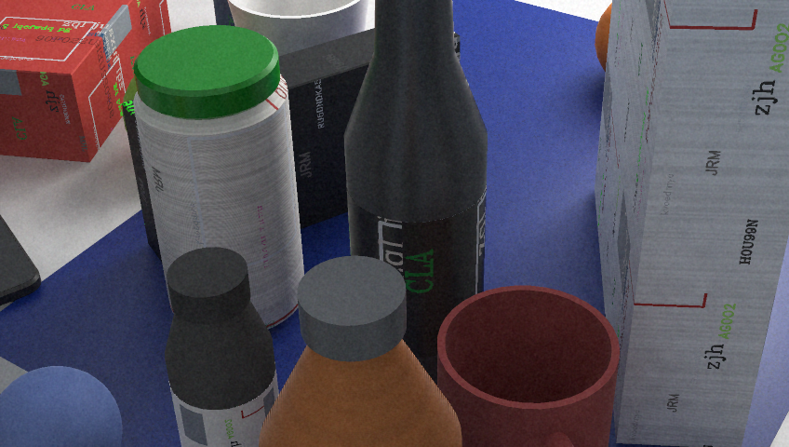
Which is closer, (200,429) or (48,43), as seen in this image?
(200,429)

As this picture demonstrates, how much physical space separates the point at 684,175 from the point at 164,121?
0.228 m

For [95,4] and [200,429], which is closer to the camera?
[200,429]

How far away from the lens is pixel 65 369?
1.641ft

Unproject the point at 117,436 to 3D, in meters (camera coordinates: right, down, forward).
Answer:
(-0.119, 0.091, 0.500)

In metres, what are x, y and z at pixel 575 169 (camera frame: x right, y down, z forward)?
(0.110, -0.033, 0.707)

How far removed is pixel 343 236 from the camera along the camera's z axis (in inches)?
25.93

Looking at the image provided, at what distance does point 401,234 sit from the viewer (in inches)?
18.85

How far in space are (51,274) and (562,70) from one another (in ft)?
1.222

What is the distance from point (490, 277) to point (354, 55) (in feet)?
0.466

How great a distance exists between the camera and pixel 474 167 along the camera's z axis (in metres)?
0.473

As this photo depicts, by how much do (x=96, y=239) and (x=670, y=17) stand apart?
380 mm

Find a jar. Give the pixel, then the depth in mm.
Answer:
[222,155], 520 mm

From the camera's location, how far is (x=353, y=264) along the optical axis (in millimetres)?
329

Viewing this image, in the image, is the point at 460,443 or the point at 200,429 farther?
the point at 200,429

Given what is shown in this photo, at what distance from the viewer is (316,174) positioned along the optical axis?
2.130ft

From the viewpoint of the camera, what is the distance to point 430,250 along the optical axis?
484 millimetres

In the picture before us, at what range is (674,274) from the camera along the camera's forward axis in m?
0.467
